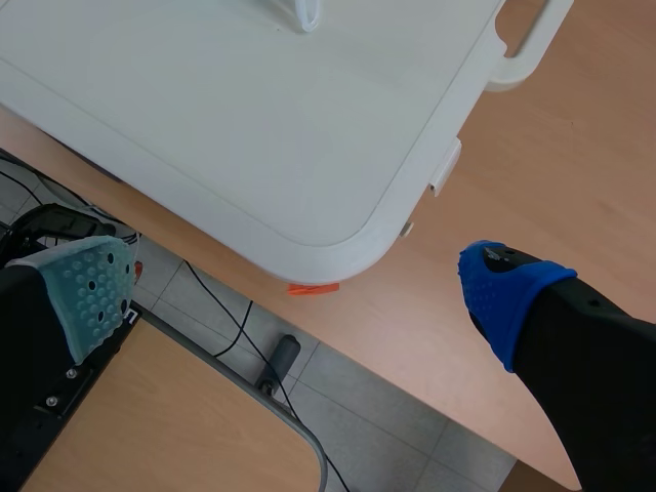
Camera-to-spot at pixel [72, 99] range (cm)? Number only.
21
Camera distance of the spot at pixel [384, 287] (cm)? Number only.
36
Along the viewing direction, how far away is the spot at pixel [59, 33] (cm)? Number only.
21
Please report the distance between the lens and the spot at pixel [186, 79]. [cm] Number only.
22
Tell me the distance from the viewpoint to the spot at pixel [563, 63]. [cm] Number only.
39
